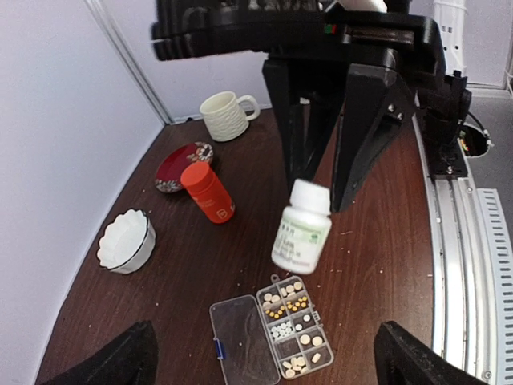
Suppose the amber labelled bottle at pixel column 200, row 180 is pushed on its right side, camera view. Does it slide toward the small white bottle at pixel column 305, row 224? No.
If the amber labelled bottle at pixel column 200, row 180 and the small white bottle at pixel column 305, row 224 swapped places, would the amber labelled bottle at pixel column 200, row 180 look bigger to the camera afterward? Yes.
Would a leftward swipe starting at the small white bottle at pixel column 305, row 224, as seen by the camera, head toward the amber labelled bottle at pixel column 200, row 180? Yes.
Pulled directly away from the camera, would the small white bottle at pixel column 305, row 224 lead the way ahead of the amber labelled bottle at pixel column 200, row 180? No.
